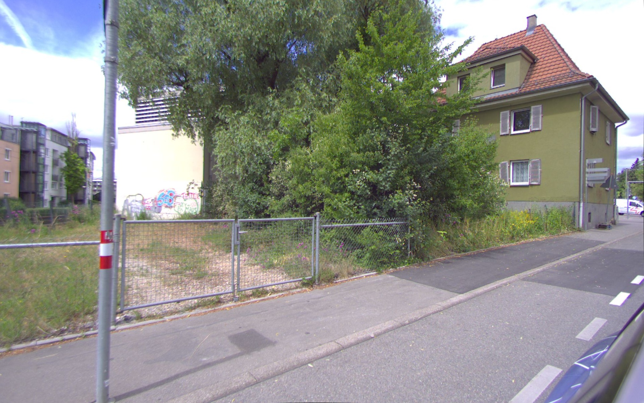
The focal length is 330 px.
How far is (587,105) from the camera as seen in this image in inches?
650

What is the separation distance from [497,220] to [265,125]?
9.26 metres

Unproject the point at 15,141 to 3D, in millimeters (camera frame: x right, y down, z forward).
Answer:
(-43175, -7745, 47633)

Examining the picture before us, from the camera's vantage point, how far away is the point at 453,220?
401 inches

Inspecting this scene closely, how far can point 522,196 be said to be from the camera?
58.9 feet

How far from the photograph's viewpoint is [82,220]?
59.1ft

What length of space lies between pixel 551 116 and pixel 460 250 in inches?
490

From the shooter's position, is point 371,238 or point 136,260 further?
point 136,260

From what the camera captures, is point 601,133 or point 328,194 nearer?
point 328,194

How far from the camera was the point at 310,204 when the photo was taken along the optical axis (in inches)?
398

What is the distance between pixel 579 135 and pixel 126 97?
1972 centimetres

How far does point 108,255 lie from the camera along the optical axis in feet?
25.9

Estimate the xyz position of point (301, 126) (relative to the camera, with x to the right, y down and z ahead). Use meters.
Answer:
(-0.60, -2.58, 12.53)

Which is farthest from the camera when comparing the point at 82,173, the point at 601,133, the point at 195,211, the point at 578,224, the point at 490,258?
the point at 82,173

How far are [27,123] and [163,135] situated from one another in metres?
36.0

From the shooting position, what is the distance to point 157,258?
24.6 feet

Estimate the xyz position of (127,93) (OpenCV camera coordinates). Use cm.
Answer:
(-141, -74, 247)

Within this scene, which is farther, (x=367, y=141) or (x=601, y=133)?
(x=601, y=133)

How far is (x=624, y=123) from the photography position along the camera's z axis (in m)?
21.7

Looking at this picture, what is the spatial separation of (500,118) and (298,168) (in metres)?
14.7

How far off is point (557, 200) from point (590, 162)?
260 centimetres

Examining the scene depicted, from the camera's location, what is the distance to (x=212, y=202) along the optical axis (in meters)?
16.8

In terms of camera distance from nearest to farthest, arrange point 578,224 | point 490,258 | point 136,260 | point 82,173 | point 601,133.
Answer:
point 136,260 < point 490,258 < point 578,224 < point 601,133 < point 82,173
